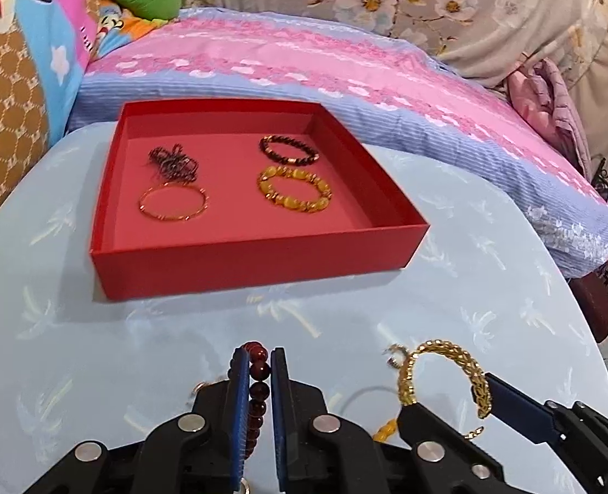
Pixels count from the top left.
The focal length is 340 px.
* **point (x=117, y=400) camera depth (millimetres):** 155
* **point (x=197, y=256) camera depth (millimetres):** 194
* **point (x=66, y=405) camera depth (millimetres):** 142
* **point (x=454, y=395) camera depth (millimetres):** 209
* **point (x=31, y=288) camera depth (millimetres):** 184
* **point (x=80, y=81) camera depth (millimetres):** 374
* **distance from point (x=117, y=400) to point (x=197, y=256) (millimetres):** 99
